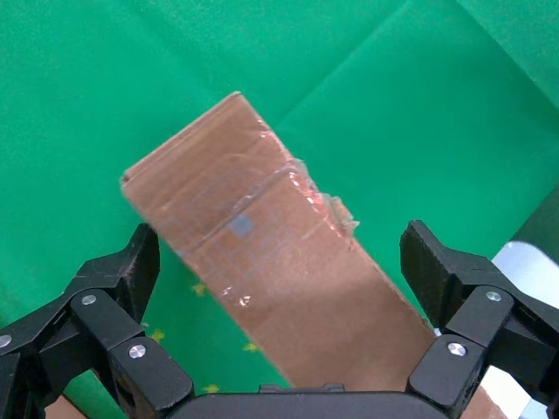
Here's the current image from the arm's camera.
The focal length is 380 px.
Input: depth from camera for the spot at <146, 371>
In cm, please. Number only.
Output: 7.8
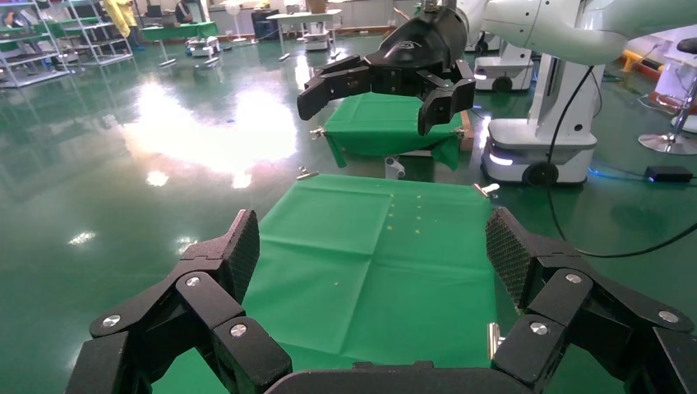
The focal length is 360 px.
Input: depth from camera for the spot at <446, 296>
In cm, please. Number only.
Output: 76.7
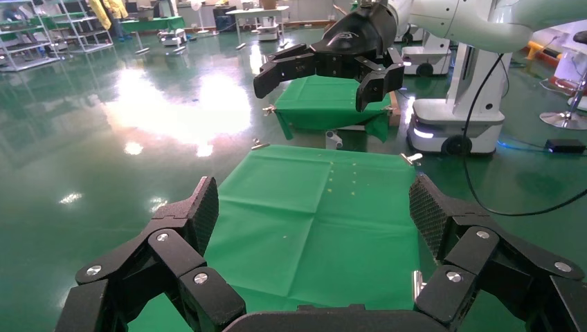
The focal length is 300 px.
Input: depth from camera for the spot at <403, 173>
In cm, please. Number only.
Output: 104.5
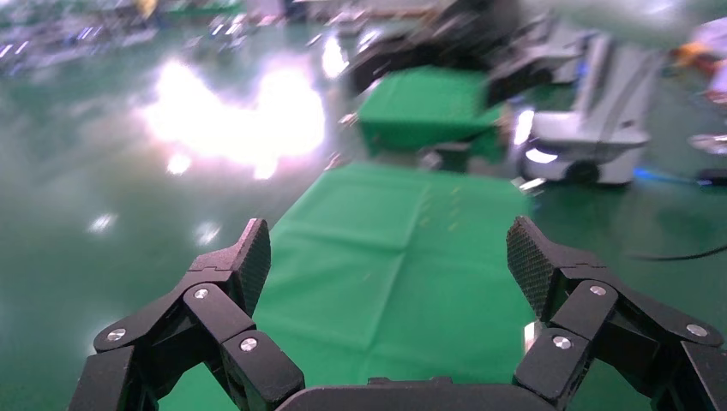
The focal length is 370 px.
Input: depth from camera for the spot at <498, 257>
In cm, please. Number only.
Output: 86.2
